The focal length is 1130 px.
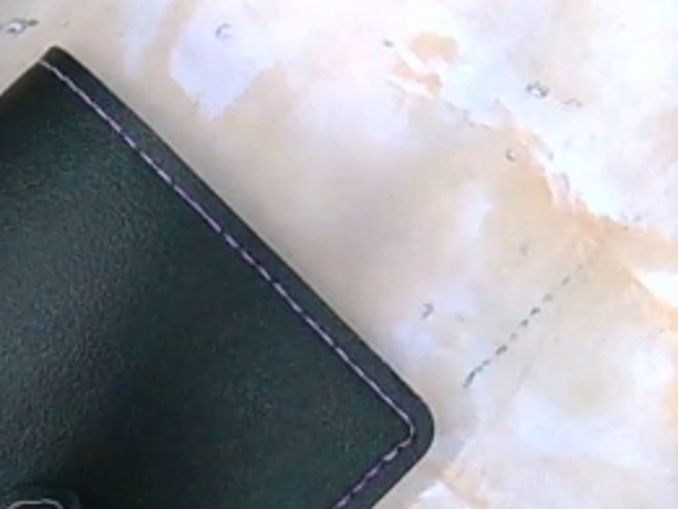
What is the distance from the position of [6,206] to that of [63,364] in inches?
0.93

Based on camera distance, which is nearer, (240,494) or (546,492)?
(240,494)

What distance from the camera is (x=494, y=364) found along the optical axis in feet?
0.564

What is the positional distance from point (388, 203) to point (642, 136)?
38 mm

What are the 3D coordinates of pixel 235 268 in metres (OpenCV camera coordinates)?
(-0.015, 0.002, 0.156)

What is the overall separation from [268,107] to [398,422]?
49 mm

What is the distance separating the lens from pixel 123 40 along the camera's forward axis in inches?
6.51

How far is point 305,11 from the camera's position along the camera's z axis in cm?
17.0

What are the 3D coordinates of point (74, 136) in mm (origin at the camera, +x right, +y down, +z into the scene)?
(-37, -17, 156)

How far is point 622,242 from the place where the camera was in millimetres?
177

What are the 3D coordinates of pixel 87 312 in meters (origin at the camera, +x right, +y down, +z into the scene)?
(-0.035, 0.008, 0.152)

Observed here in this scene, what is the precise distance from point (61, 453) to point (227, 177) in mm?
47

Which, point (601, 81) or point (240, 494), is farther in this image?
point (601, 81)

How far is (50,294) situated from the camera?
0.152 m

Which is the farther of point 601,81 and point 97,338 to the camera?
point 601,81

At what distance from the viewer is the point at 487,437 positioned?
0.171 metres

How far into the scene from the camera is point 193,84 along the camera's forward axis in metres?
0.167

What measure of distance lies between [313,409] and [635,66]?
0.070 meters

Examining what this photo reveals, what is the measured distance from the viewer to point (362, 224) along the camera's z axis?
17.0 centimetres

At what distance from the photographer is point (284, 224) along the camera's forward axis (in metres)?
0.168

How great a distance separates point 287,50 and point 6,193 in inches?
1.82
